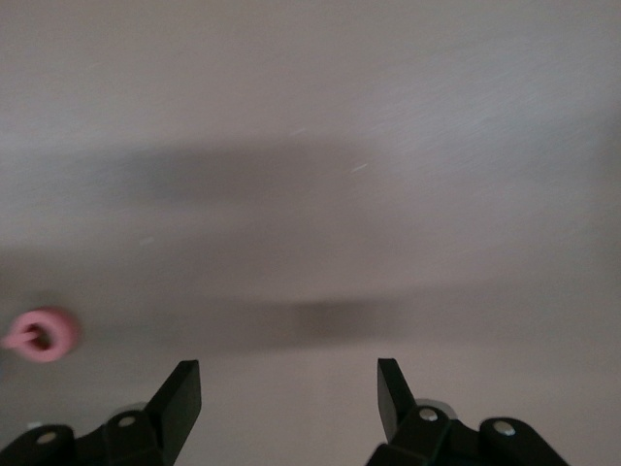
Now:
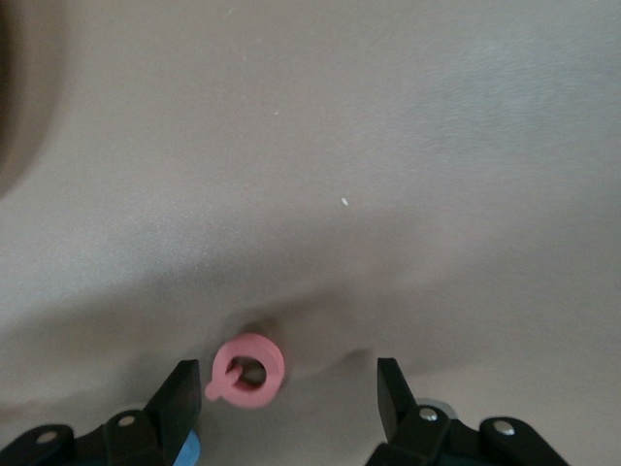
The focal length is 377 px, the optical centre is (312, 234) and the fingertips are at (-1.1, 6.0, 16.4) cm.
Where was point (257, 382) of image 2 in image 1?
[48, 345]
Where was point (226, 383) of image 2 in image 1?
[18, 340]
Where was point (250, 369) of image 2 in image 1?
[45, 334]
